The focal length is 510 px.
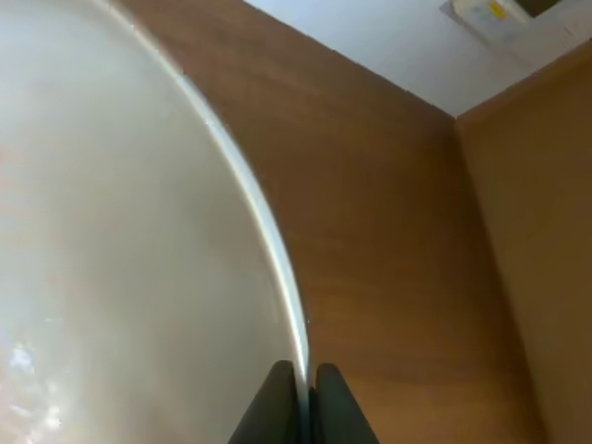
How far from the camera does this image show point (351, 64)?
68.4 cm

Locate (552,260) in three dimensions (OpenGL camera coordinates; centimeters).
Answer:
(35.8, -5.3, -69.8)

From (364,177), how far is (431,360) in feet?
0.713

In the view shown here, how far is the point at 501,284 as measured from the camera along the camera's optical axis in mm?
732

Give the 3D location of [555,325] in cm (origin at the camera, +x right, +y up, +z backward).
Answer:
(35.2, -14.0, -68.0)

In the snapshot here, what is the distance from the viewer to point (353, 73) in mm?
675

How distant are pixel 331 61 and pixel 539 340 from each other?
1.551ft

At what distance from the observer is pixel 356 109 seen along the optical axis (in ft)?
2.114

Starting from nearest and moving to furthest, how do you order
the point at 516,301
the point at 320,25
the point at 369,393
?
the point at 369,393 < the point at 320,25 < the point at 516,301

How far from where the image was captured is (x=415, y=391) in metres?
0.506

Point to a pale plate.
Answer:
(13,236)

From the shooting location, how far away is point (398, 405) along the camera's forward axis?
0.482 meters

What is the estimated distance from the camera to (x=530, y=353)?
695 mm

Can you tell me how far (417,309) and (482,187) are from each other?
12.45 inches

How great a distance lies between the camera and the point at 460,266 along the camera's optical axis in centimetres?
66.9

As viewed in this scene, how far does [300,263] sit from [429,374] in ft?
0.640

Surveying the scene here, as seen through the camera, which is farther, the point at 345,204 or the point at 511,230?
the point at 511,230

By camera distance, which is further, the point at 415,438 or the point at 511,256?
the point at 511,256
